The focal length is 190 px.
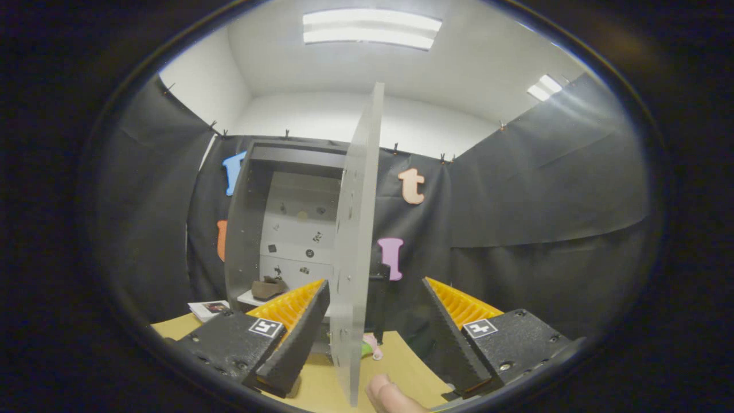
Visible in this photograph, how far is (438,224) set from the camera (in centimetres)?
125.5

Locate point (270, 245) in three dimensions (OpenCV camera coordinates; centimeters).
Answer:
(-45.4, 16.0, 74.5)

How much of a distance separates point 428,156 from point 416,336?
1569mm

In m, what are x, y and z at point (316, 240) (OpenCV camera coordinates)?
(-0.250, 0.135, 0.801)

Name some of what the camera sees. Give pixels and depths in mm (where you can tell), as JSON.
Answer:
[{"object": "dark grey shoe cabinet", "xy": [252, 229], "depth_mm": 629}, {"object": "pale wooden tabletop", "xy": [401, 361]}, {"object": "small printed booklet", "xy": [209, 309]}, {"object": "pale grey cabinet door panel", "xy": [356, 229]}, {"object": "brown shoe", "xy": [268, 288], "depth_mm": 523}]

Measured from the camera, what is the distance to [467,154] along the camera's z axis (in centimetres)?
114.6

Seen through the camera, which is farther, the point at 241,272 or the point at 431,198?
the point at 431,198

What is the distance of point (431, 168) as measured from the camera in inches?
52.91

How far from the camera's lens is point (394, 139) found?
4.547ft

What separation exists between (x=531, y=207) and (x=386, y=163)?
3.226 ft

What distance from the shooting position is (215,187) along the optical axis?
36.29 inches

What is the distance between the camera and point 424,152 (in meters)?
1.393

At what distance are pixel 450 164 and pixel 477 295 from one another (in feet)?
3.638

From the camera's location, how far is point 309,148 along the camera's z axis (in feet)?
1.947

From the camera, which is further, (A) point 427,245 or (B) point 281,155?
(A) point 427,245

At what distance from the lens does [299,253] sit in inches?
30.32

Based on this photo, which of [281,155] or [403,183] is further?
[403,183]
